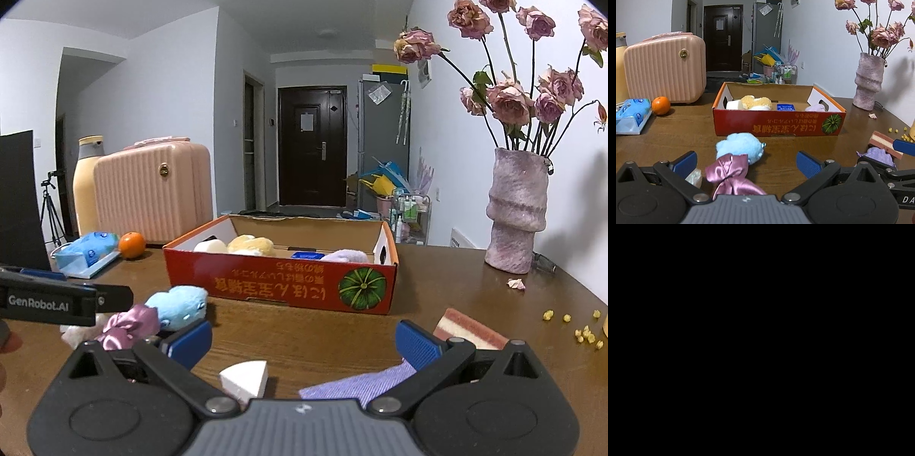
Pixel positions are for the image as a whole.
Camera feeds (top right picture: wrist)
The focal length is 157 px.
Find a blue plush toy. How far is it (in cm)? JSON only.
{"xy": [741, 147], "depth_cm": 27.1}
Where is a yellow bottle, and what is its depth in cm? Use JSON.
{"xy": [616, 66], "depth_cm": 43.0}
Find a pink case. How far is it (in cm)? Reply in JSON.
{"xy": [664, 70], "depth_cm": 44.9}
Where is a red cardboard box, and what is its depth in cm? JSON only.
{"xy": [779, 124], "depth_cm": 34.7}
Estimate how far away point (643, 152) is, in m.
0.28
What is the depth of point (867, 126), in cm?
41.2
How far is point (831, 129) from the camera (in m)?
0.36
